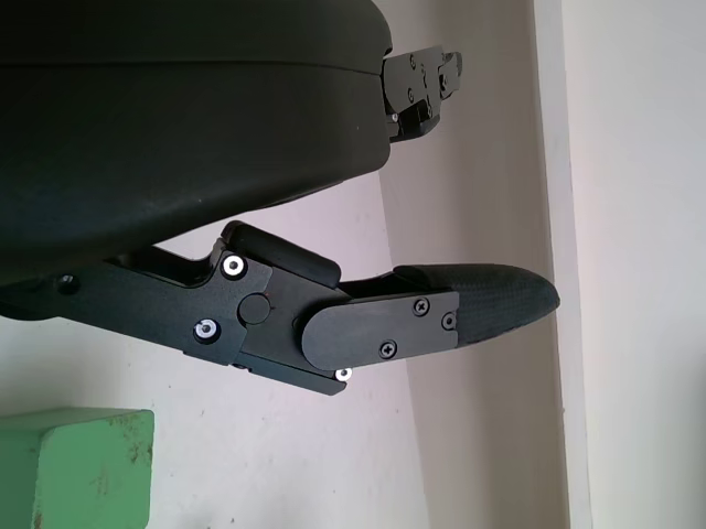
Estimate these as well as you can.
For the green block located at [72, 468] versus the spot at [682, 171], closer to the camera is the green block located at [72, 468].
Weighing the spot at [528, 444] against the spot at [599, 212] for camera distance, the nearer is the spot at [599, 212].
In this image, the depth of the spot at [439, 432] is roughly 60.3 cm.
In camera coordinates, the spot at [494, 40] has a depth of 44.6 cm.
The spot at [467, 484] appears at a camera distance of 61.6 cm.
The direct distance between the green block located at [72, 468] and the spot at [494, 40] works out to 49.0 cm.
